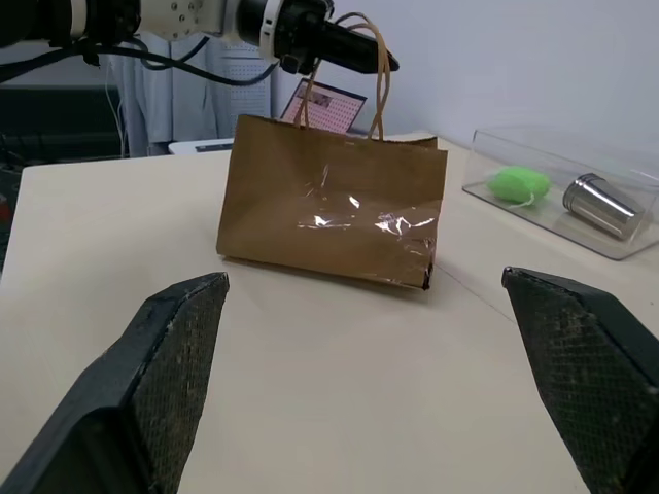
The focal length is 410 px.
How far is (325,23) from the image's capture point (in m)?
0.33

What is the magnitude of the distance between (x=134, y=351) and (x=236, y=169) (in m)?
0.35

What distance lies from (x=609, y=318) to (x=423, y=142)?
33.5cm

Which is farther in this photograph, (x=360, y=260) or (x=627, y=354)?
(x=360, y=260)

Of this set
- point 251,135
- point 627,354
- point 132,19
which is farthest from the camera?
point 251,135

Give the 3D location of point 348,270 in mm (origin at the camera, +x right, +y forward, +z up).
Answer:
(23, 388, -20)

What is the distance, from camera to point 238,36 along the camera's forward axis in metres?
0.35

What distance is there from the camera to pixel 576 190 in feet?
1.85

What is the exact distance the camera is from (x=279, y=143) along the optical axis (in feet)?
1.29

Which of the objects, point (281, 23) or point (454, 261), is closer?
point (281, 23)

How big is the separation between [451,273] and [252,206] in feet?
0.71

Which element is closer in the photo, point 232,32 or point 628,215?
point 232,32

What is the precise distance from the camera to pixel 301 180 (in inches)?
15.67

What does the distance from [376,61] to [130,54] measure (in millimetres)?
194

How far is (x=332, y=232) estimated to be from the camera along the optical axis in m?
0.39

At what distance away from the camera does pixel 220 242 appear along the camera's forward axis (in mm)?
406

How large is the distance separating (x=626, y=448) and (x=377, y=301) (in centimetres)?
31.7

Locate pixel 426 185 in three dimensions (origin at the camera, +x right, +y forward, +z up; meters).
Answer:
(0.095, 0.379, 0.059)

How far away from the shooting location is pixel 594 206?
54.0 cm

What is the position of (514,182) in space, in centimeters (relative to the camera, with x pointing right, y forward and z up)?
(27.4, 58.5, 9.6)

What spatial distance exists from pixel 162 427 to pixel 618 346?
2.92 inches

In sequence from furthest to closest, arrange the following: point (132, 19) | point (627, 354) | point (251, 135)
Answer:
point (251, 135) > point (132, 19) > point (627, 354)

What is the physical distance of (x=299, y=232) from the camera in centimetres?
39.5
